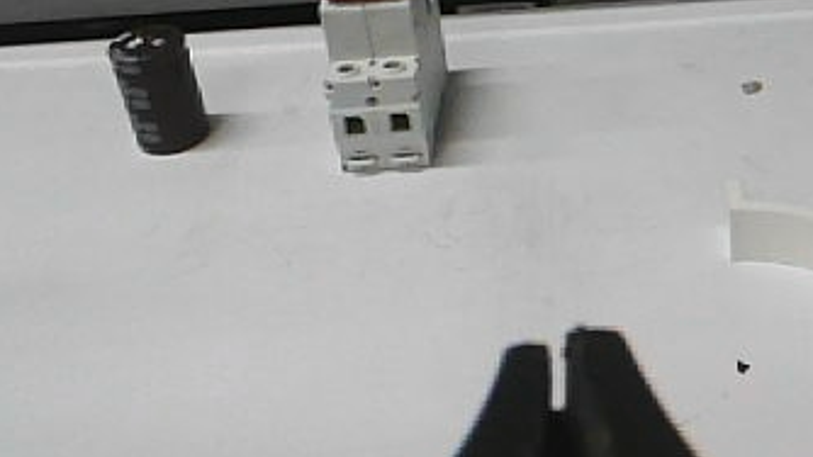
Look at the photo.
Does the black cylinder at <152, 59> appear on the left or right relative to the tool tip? Left.
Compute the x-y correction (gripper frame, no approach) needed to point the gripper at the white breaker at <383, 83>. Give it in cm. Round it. Left by 7 cm, down by 8 cm.
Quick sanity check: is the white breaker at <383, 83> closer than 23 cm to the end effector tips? No.
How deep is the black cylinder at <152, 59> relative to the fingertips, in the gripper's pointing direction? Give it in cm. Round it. 35 cm.
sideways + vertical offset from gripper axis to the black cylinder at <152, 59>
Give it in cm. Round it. Left by 16 cm, down by 8 cm.
